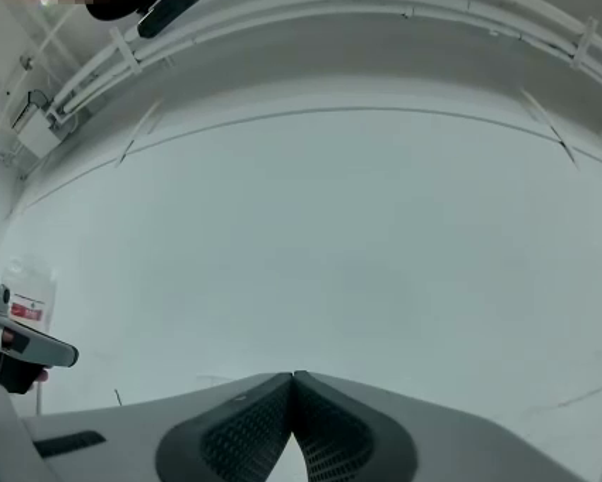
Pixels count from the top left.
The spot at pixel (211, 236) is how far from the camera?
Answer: 0.672 m
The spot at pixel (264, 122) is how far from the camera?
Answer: 0.954 m
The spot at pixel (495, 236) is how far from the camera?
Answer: 0.523 m
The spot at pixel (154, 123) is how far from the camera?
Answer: 1.285 m
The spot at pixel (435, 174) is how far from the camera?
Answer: 0.665 m
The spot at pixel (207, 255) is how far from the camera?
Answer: 0.639 m
